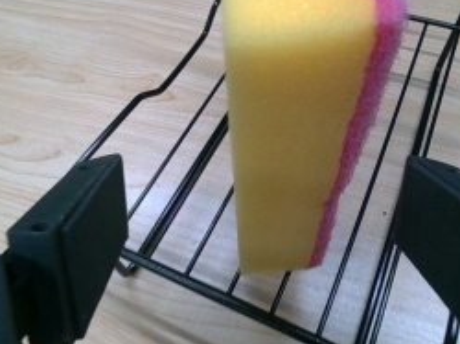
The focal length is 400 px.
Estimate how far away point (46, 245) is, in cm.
6.7
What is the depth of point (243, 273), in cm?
15.1
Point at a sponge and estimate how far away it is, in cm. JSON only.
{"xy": [304, 103], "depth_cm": 7.5}
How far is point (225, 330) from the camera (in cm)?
17.4
